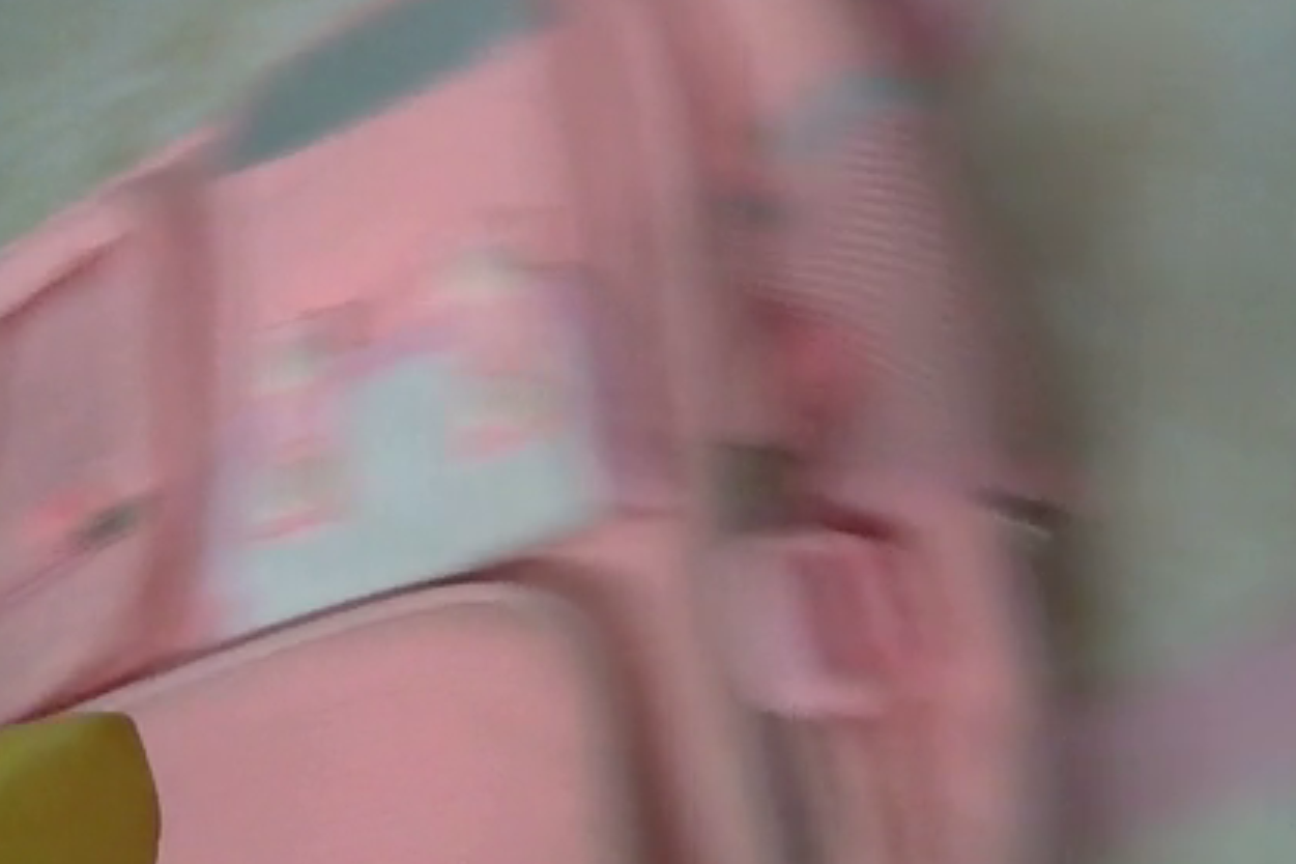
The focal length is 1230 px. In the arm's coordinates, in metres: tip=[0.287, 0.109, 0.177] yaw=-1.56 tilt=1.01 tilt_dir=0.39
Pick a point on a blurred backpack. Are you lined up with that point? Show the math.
Blurred backpack: pixel (467, 551)
Where the gripper would land if lowered straight down: (1212, 850)
Error right in the picture ~ -0.131 m
Error up in the picture ~ 0.060 m
Picture right, in the arm's axes = (cos(yaw), sin(yaw)) = (cos(-1.56), sin(-1.56)) = (0.011, -1.000)
Picture up, in the arm's axes = (-sin(yaw), cos(yaw)) = (1.000, 0.011)
Move = error right * picture right + error up * picture up = -0.131 * (0.011, -1.000) + 0.060 * (1.000, 0.011) = (0.059, 0.132) m
New position = tip + move = (0.287, 0.109) + (0.059, 0.132) = (0.346, 0.241) m
Length of the move = sqrt(0.059**2 + 0.132**2) = 0.145 m
Lined up (within 0.02 m)? 0.145 >= 0.02, so no
